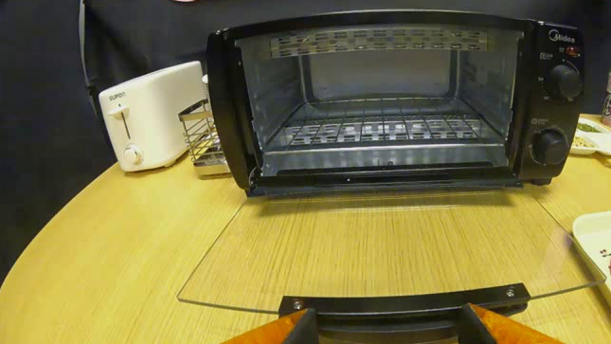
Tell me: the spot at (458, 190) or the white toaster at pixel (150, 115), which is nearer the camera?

The spot at (458, 190)

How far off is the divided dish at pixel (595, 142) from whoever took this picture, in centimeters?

25.8 centimeters

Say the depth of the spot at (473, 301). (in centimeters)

12.6 centimeters

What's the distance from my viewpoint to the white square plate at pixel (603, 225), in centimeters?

15.5 centimeters

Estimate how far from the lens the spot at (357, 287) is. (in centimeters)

18.4 centimeters

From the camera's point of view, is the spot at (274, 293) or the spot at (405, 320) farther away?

The spot at (274, 293)

